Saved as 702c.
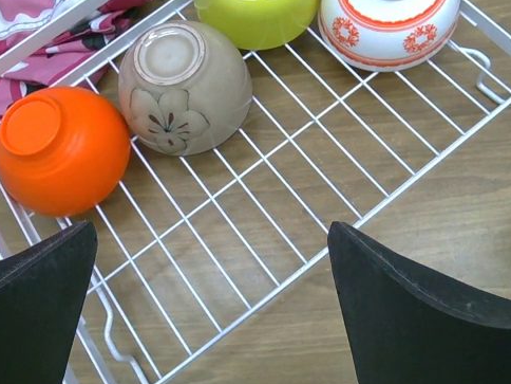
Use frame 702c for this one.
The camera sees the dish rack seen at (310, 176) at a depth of 36.9 centimetres.
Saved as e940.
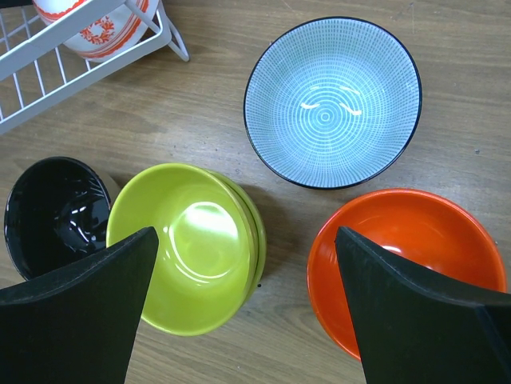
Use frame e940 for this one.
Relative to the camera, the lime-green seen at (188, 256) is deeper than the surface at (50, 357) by 17.6 centimetres.
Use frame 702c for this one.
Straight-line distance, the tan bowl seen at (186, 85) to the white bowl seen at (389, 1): 16.2 centimetres.
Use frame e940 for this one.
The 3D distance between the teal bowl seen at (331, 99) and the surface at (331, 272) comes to 13.0 centimetres.
